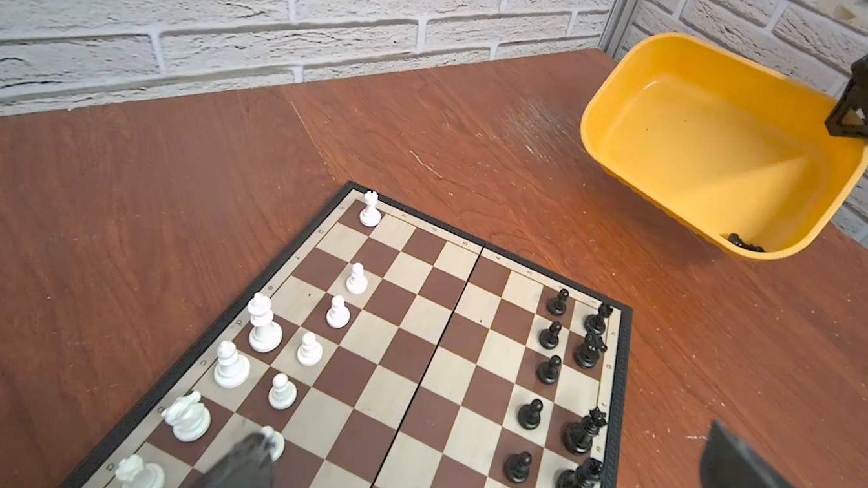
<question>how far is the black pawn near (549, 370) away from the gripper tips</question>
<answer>243 mm</answer>
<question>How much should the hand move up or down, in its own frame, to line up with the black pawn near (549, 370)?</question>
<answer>down: 162 mm</answer>
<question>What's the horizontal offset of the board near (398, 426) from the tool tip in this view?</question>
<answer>left: 57 mm</answer>
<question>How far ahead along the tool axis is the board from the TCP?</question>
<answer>133 mm</answer>
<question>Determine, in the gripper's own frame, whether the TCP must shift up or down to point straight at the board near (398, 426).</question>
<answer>down</answer>
